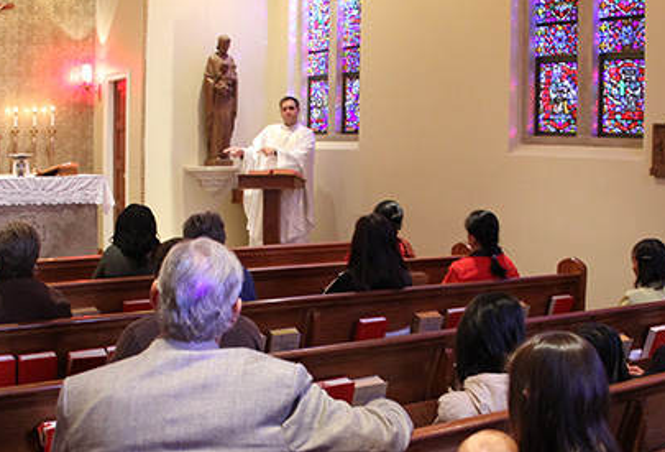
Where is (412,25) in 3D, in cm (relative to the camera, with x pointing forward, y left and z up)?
(933, -72, 178)

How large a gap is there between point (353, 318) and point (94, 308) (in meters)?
1.30

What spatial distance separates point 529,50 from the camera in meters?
8.38

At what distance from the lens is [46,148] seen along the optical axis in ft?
38.3

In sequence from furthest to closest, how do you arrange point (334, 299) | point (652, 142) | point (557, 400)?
point (652, 142) > point (334, 299) > point (557, 400)

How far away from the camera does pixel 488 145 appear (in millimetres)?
8562

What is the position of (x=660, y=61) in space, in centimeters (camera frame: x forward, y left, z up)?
(714, -227, 113)

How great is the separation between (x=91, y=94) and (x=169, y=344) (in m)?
10.2

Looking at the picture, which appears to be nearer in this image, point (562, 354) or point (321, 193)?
point (562, 354)

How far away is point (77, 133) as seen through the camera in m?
11.9

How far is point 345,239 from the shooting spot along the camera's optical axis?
1032cm

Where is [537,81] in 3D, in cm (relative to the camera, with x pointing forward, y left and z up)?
(838, -166, 116)

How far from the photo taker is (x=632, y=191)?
24.0 ft

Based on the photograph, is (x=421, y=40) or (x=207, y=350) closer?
(x=207, y=350)

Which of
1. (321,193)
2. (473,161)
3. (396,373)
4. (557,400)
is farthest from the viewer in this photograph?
(321,193)

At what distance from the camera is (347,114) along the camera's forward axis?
417 inches

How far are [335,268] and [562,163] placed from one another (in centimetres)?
266

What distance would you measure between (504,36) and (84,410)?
6799mm

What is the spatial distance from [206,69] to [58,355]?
7.05m

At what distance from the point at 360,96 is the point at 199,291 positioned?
8.00m

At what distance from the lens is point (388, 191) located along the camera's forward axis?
9.73 meters

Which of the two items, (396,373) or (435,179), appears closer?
(396,373)

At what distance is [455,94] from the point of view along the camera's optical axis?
8885 mm
